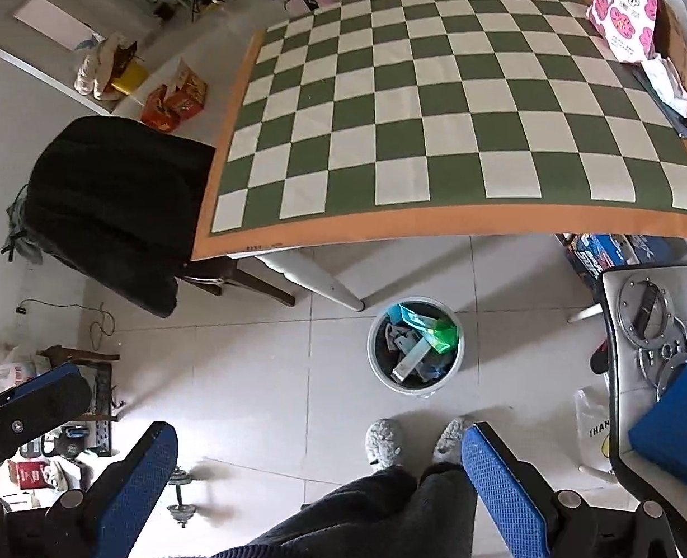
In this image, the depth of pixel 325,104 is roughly 0.6 metres.
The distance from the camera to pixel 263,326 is 1.4 metres.
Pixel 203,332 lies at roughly 1.5 metres from the camera.
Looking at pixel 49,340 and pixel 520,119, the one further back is pixel 49,340.
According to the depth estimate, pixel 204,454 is 1.3 metres from the camera.
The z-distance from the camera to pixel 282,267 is 0.8 metres.
